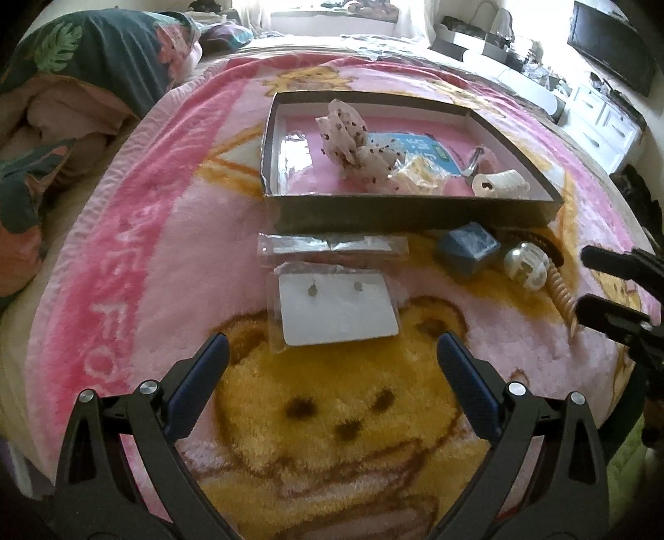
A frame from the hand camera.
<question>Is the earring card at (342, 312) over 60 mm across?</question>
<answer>no</answer>
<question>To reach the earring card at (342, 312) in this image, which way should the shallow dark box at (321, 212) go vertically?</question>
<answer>down</answer>
